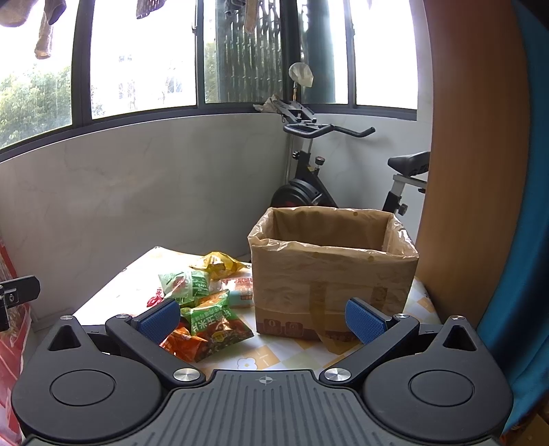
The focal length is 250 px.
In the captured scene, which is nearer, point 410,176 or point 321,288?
point 321,288

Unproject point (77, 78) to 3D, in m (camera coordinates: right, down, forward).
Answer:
(-1.024, -0.886, 0.912)

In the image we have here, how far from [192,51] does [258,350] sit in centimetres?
167.4

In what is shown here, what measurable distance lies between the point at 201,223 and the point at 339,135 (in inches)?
40.66

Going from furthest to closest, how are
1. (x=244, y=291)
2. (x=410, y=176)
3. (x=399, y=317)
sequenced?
(x=410, y=176), (x=244, y=291), (x=399, y=317)

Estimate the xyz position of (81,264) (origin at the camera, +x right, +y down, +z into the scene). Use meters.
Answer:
(-1.007, 0.140, 1.157)

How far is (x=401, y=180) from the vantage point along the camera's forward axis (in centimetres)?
96.7

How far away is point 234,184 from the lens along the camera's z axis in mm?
1628

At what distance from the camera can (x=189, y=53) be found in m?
1.257

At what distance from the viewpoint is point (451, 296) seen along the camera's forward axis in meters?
0.632

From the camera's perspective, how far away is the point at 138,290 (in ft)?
2.190

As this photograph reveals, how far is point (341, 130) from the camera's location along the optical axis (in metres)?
1.371

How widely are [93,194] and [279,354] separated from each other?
3.914 ft

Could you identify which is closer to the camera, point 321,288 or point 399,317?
point 399,317

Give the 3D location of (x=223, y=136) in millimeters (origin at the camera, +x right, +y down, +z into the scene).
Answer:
(-243, -626, 1454)

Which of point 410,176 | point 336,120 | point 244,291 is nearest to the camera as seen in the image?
point 244,291

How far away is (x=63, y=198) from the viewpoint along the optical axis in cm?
99.7

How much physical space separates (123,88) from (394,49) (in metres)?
1.619

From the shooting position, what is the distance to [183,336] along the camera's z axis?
0.438 m

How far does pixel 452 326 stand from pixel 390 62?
168.3 centimetres

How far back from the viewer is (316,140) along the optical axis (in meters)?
1.630

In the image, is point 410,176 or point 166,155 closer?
point 410,176

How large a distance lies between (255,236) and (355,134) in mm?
1178
